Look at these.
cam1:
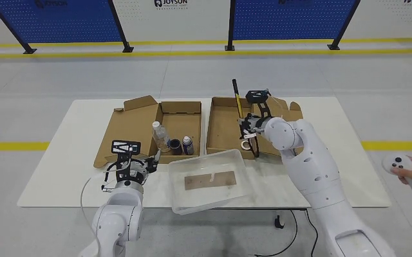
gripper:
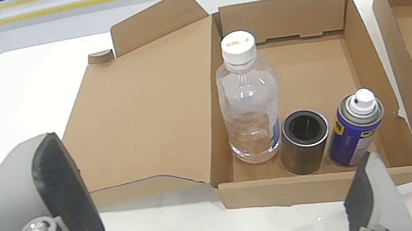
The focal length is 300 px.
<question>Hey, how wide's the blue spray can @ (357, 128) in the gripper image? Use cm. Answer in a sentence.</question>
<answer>The estimated width of the blue spray can @ (357, 128) in the gripper image is 4.3 cm.</answer>
